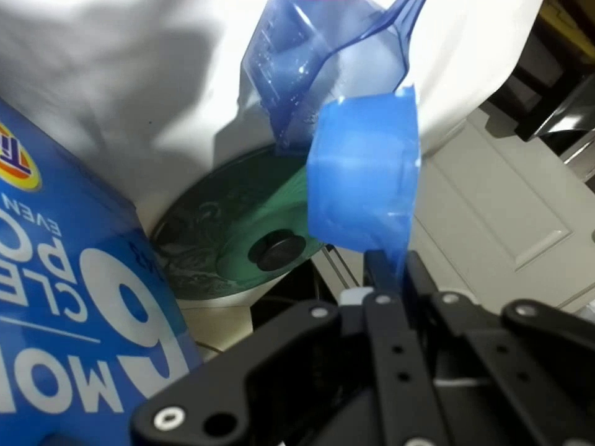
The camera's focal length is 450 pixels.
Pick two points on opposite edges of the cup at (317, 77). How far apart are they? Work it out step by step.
Real span: about 9.2 cm
Endpoints: (248, 77), (405, 77)
Span in the image = 405 - 248 = 157 px
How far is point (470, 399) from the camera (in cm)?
9.2
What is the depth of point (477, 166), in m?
1.488
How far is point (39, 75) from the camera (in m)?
0.222
